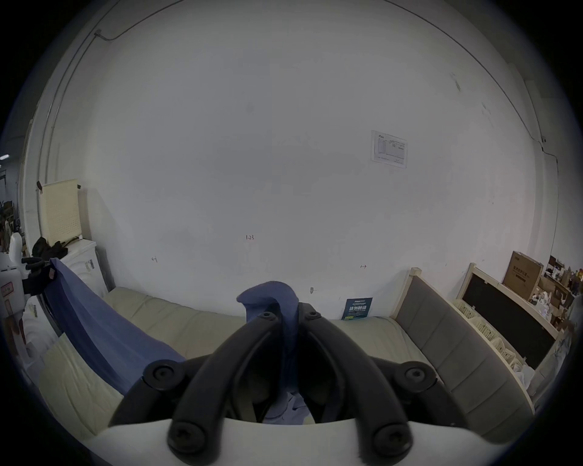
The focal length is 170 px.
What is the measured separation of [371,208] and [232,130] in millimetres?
781

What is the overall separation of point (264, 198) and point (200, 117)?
54.8 cm

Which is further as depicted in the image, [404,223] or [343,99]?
[404,223]

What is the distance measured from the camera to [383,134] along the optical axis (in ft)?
2.304

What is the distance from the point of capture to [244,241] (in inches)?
32.48

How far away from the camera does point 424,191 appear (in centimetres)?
78.2

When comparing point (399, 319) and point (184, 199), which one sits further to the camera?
point (399, 319)

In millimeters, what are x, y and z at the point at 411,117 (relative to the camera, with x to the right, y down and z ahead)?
(675, -651, 667)

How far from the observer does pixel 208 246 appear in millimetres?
825

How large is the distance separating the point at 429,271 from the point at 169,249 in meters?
1.655

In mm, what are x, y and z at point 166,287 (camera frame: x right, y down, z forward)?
(-804, 348, 881)

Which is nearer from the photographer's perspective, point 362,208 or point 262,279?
point 362,208

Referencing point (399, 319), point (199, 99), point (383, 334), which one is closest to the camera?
point (199, 99)

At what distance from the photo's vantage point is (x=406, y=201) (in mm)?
796

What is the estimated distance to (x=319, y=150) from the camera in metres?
0.728

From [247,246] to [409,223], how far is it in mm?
893

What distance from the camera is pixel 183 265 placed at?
84.6cm

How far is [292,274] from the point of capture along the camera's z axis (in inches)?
34.62

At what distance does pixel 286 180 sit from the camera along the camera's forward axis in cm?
76.0

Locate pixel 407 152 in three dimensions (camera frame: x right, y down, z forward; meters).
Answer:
(0.620, -0.436, 0.725)

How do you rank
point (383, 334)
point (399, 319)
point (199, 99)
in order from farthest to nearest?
point (399, 319) > point (383, 334) > point (199, 99)

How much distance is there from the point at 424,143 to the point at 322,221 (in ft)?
2.539

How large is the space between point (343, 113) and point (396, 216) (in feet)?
1.945
